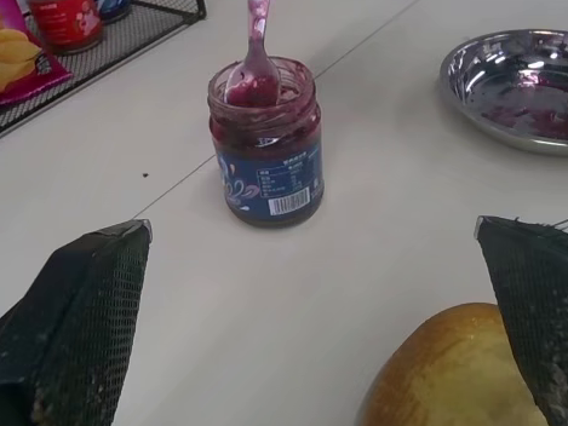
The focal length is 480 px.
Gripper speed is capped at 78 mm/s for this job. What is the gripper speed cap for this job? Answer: 78 mm/s
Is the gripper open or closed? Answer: It is open
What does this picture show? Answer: Two dark gripper fingers are over a white table with an open jar of dark red jam holding a spoon, a shiny metal dish, a round golden-brown item that looks like bread, and a black mesh tray with a red can and a snack packet.
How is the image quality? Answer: The scene is evenly lit, but the picture is a little soft and lacks fine detail.
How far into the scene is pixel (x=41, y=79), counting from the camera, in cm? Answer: 40.6 centimeters.
